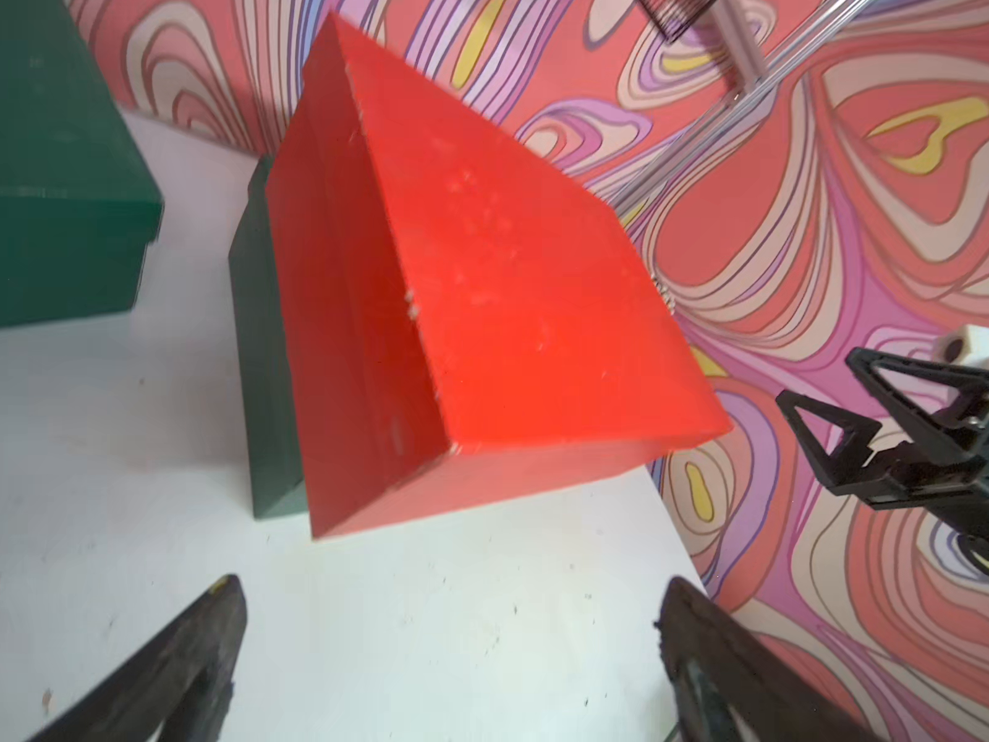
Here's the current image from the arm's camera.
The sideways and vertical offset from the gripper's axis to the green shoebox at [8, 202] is 222 mm to the left and 62 mm up.
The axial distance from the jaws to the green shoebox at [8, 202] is 160 mm.
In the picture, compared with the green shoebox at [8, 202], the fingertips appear lower.
